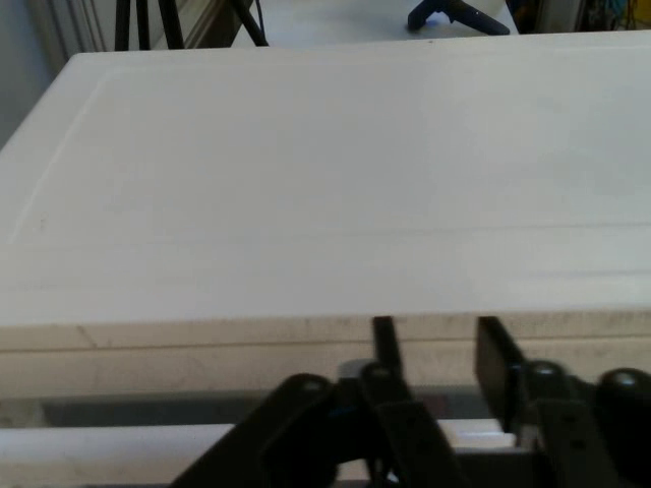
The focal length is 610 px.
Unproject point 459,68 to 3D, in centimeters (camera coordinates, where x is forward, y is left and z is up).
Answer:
(45.1, -9.7, 12.8)

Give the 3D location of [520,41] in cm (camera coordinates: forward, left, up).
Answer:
(48.1, -15.0, 15.7)

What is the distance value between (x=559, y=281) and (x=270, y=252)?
13.3 centimetres

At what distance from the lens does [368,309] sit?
0.264 metres

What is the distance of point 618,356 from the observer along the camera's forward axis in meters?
0.274

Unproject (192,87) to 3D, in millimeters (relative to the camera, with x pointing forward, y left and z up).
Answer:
(443, 96, 112)

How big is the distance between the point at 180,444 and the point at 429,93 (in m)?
0.288

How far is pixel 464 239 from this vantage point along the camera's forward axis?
298mm

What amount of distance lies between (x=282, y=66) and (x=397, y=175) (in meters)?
0.171

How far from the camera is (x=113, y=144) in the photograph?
0.384 meters

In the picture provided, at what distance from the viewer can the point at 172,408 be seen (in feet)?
0.965

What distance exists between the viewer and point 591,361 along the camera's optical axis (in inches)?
10.84

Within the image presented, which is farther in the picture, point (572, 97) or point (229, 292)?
point (572, 97)

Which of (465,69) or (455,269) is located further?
(465,69)

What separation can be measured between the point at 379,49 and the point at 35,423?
0.352 metres

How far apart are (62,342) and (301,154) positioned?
17.0 centimetres

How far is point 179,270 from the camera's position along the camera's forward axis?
289mm

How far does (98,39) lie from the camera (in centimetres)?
111.9

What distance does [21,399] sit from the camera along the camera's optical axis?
29.2cm

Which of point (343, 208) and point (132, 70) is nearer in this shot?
point (343, 208)

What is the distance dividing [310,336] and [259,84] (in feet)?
0.781
